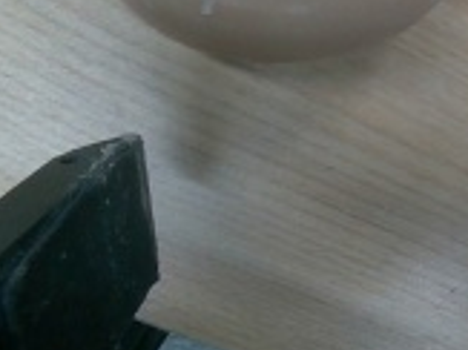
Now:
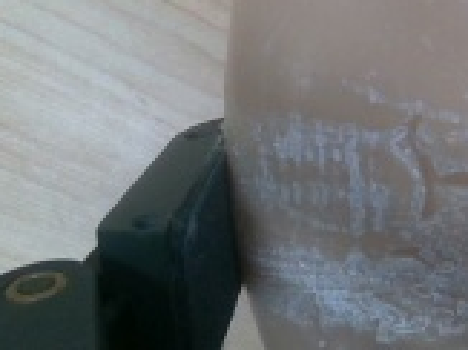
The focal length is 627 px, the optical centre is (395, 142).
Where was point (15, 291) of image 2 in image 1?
on the gripper
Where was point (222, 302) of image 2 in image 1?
on the gripper
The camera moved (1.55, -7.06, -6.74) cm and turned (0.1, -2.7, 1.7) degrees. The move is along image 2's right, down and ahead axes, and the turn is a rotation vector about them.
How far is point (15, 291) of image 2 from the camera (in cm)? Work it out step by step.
In image 1: it moves with the camera, so can't triangulate
Depth ≈ 6.6 cm
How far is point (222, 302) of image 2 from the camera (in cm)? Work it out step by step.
In image 1: it moves with the camera, so can't triangulate
Depth ≈ 8.0 cm
